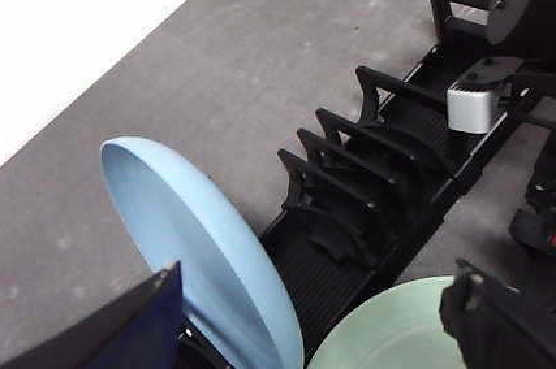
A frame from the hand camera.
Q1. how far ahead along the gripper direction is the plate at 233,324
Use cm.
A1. approximately 25.8 centimetres

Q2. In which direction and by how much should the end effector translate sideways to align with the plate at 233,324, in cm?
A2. 6.3 centimetres to the left

